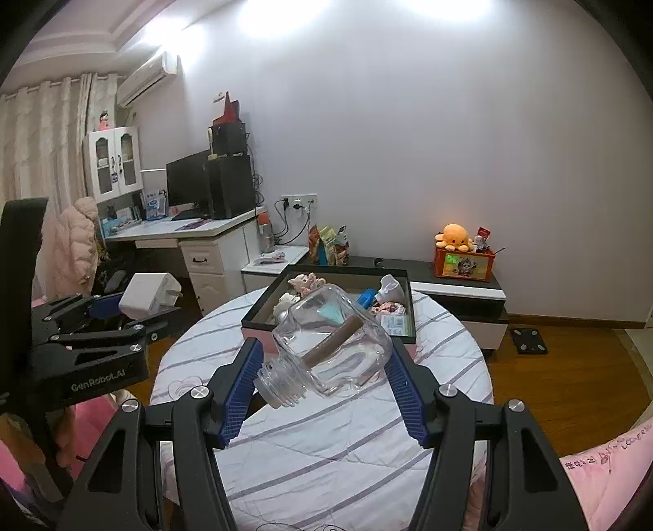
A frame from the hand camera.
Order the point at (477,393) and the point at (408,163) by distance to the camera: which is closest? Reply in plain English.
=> The point at (477,393), I think.
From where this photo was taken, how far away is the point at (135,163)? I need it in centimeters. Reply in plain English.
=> It's 178.2 cm away.
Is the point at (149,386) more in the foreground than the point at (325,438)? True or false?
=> False
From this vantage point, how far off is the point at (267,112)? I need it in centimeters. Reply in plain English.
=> I'd say 132.1 cm.
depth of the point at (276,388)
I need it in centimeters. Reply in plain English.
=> I'd estimate 10.0 cm.
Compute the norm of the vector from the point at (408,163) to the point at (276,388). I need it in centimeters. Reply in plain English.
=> Best guess: 142.4 cm.
